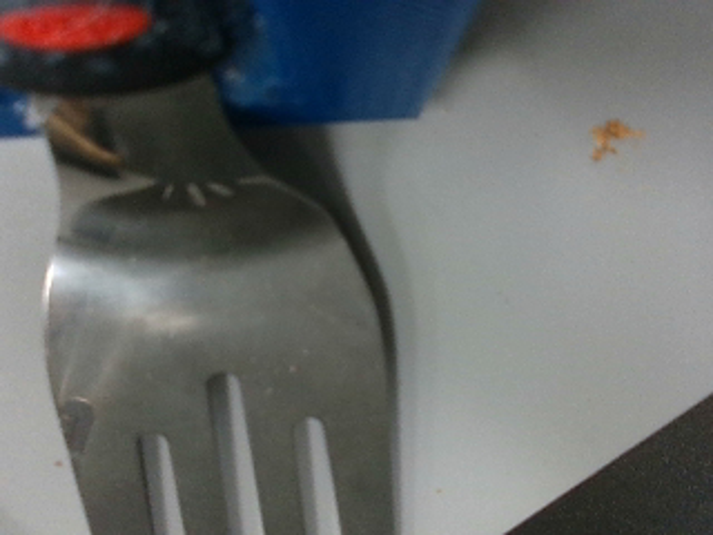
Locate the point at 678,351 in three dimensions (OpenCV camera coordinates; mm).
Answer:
(43, 12, 95)

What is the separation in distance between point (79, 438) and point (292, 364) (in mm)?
31

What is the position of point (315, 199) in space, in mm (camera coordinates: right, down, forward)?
(-7, -8, 86)

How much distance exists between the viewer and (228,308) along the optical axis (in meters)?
0.086

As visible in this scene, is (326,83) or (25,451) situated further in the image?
(25,451)

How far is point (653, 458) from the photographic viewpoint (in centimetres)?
10.2

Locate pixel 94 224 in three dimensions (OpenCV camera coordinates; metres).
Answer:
(-0.032, -0.005, 0.080)

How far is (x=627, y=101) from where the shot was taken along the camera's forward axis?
0.273ft

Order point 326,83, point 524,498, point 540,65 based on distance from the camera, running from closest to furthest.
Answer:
point 326,83 < point 540,65 < point 524,498

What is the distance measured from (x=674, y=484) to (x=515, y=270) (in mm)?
44

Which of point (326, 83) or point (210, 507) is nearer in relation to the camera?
point (326, 83)

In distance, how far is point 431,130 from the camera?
8.3 centimetres

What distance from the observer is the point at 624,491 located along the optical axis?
10.3 centimetres

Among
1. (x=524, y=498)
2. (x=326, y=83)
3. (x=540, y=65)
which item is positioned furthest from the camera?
(x=524, y=498)

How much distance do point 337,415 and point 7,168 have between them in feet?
0.169

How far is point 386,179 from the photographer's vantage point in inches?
3.35

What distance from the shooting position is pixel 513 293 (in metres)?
0.091

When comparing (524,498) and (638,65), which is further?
(524,498)

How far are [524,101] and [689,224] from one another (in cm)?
2.8

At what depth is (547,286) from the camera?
9.1 centimetres

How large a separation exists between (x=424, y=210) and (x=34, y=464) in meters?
0.065

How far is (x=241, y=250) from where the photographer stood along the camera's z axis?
0.272ft
